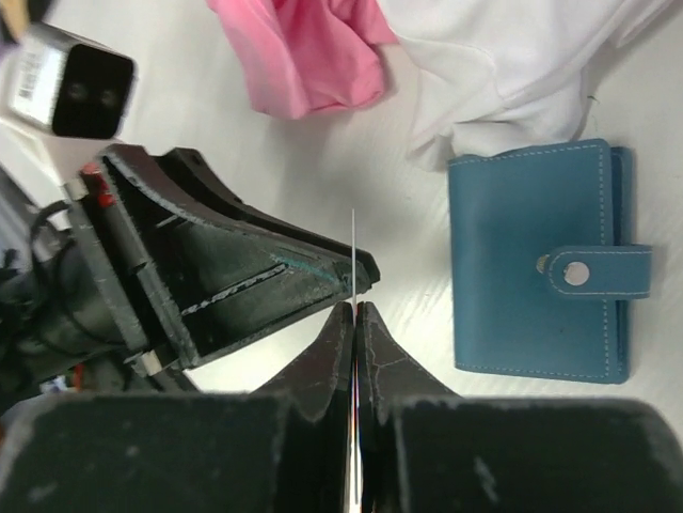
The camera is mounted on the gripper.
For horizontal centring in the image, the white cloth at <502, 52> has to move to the left.
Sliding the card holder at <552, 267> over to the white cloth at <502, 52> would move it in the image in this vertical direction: up.
